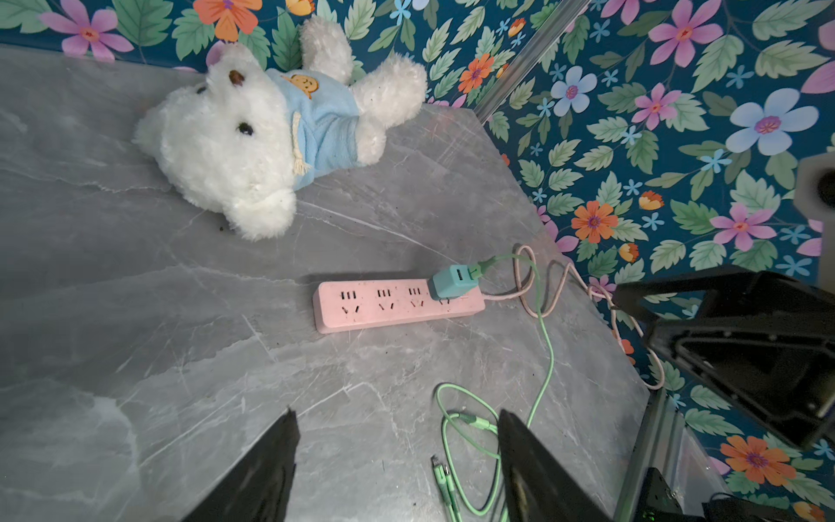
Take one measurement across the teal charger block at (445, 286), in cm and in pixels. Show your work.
Physical size ≈ 5.1 cm
Edges: (431, 293), (470, 274)
Size in the image = √((470 − 431)² + (293 − 274)²) = 43 px
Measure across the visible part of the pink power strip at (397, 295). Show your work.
Physical size ≈ 4.7 cm
Edges: (396, 279), (401, 323)
Size in the image = √((401 − 396)² + (323 − 279)²) = 44 px
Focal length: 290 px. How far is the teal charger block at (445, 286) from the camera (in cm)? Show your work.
Distance from the camera = focal length × physical size ÷ size in the image = 290 × 5.1 ÷ 43 = 34.4 cm
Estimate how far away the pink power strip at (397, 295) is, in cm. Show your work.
Distance from the camera = focal length × physical size ÷ size in the image = 290 × 4.7 ÷ 44 = 31.0 cm
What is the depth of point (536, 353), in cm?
46.2
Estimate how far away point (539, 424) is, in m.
0.40
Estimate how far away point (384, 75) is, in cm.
35.4
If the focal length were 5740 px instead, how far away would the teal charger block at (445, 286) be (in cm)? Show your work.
Distance from the camera = focal length × physical size ÷ size in the image = 5740 × 5.1 ÷ 43 = 680.8 cm
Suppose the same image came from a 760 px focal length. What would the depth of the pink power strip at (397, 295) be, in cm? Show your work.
Distance from the camera = focal length × physical size ÷ size in the image = 760 × 4.7 ÷ 44 = 81.2 cm
